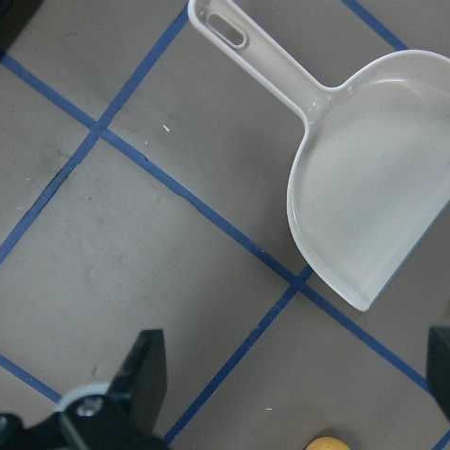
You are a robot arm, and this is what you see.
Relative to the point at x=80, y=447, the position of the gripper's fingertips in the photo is higher.
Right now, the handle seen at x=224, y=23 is 27 centimeters from the gripper tips.
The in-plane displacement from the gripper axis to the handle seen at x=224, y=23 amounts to 5 centimeters to the left and 15 centimeters up.
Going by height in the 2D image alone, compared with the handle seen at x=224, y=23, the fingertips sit lower.
